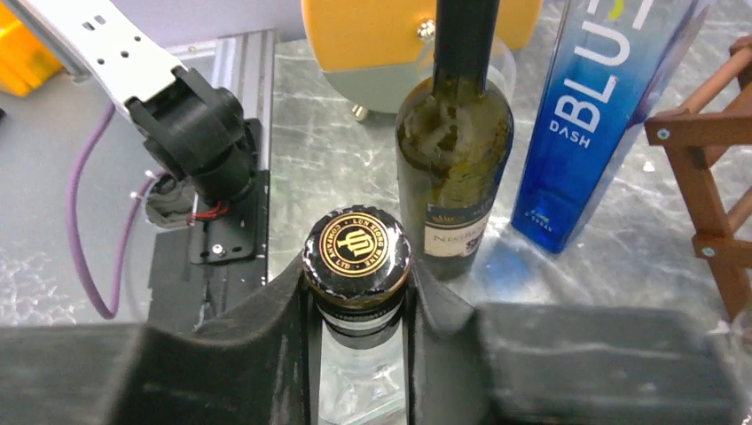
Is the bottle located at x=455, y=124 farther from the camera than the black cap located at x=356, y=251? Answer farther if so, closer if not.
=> Farther
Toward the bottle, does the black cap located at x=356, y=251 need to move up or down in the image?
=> Up
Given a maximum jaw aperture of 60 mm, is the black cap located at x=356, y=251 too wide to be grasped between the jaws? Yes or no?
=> No
